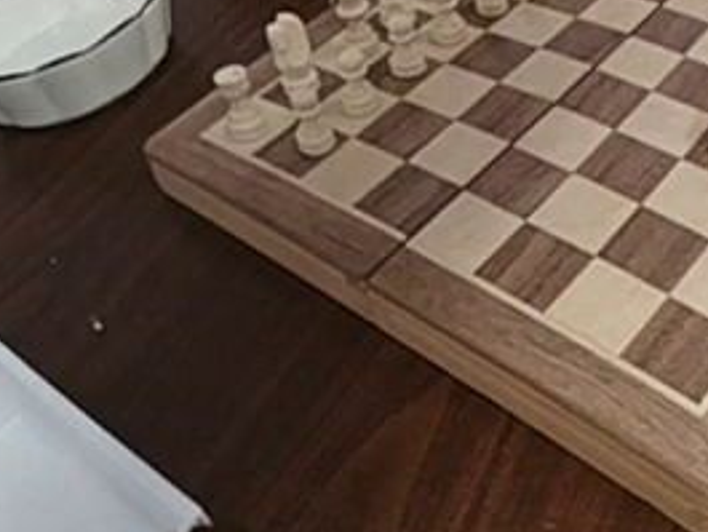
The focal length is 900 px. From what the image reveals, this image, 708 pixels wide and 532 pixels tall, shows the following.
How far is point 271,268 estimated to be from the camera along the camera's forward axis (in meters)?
0.36

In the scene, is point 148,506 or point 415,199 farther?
point 415,199

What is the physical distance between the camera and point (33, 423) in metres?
0.31

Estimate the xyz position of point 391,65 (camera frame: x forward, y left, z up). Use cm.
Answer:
(38.9, -1.8, 8.7)

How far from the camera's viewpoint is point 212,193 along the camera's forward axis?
1.199ft

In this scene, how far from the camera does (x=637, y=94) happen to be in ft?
1.16

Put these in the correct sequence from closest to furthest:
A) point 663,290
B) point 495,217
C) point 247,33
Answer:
point 663,290 < point 495,217 < point 247,33

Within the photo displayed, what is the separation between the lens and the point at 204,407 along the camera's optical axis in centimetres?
31.7

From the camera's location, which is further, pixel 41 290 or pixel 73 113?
pixel 73 113

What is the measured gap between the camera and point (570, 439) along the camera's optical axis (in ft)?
0.90

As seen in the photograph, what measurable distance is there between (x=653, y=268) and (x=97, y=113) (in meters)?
0.31

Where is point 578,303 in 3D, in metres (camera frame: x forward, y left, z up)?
(0.288, -0.073, -0.011)

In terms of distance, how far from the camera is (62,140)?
0.46 m

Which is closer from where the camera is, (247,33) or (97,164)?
(97,164)

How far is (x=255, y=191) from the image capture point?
0.35 metres

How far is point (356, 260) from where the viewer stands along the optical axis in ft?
1.04

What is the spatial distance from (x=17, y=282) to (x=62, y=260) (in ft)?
0.08

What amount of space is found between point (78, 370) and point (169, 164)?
0.328 feet

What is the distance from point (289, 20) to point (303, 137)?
0.05m

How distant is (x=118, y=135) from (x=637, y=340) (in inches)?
11.37

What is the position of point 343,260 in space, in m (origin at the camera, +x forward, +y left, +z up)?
(0.320, 0.004, 0.002)

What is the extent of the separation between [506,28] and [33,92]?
239 millimetres

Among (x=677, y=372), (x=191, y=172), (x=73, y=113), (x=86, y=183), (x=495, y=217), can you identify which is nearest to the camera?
(x=677, y=372)
